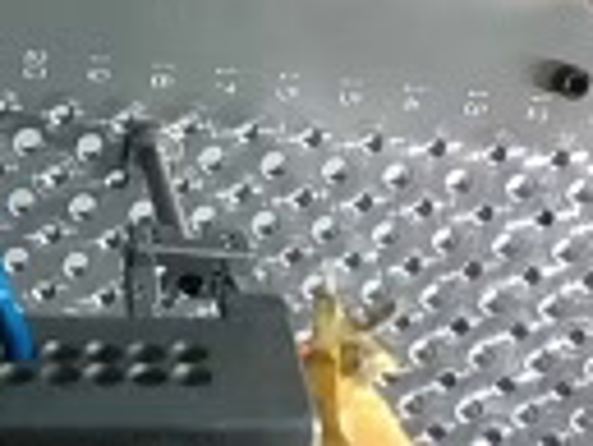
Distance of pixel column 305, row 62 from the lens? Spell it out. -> four hundred sixty-five millimetres
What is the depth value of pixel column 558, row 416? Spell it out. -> five hundred twenty millimetres
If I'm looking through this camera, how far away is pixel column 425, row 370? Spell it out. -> five hundred eight millimetres
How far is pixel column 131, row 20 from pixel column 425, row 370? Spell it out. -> one hundred sixty-four millimetres
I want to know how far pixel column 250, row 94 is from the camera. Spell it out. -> four hundred sixty-six millimetres
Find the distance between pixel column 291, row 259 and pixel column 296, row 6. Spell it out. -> eighty-seven millimetres
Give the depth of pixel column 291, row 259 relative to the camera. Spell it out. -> four hundred eighty-eight millimetres
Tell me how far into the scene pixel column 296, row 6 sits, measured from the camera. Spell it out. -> four hundred sixty millimetres
